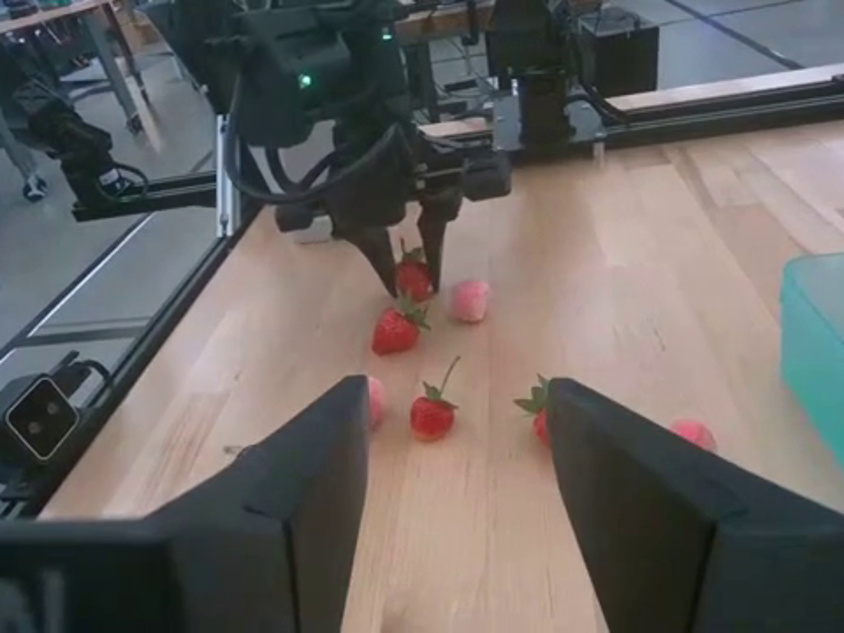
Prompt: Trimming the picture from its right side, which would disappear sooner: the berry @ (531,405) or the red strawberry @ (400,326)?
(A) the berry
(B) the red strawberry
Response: A

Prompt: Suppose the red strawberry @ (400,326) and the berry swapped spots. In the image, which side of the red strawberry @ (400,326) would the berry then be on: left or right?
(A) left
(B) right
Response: A

